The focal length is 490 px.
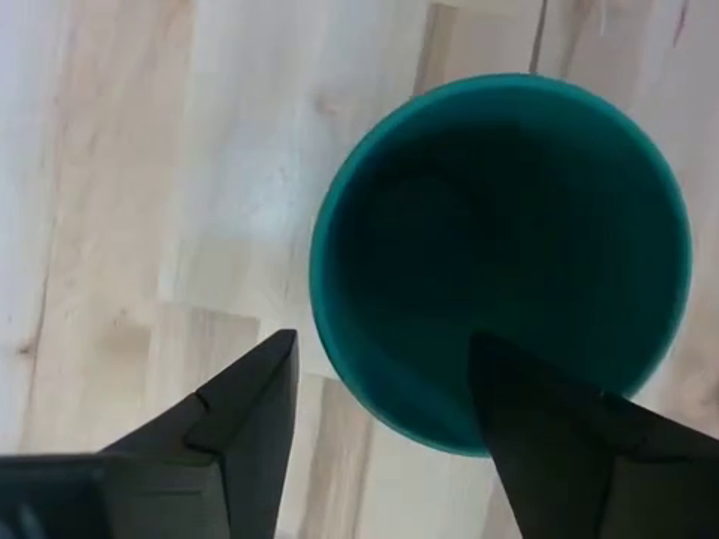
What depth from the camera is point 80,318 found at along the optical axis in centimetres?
19.5

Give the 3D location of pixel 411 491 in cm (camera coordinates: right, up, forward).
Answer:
(2.3, -9.8, 21.3)

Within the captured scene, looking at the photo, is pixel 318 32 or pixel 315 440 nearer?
pixel 318 32

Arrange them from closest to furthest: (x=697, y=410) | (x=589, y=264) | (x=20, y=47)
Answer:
(x=589, y=264), (x=20, y=47), (x=697, y=410)

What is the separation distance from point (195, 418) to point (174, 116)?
155 millimetres

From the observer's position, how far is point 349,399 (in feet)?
0.68

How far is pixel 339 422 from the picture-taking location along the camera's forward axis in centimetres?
20.7

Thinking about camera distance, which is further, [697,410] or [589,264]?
[697,410]

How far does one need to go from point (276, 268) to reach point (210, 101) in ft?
0.23

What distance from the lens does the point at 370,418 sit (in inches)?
8.18

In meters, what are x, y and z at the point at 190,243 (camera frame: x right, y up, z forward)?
(-0.068, 0.010, 0.193)

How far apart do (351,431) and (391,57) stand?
0.505 feet

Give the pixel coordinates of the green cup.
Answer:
[502,255]

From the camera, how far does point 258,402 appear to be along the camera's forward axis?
0.225 ft

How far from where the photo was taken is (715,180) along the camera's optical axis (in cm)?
20.1

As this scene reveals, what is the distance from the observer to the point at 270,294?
0.649 ft

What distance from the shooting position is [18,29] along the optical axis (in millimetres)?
179

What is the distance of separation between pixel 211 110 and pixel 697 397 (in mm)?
239
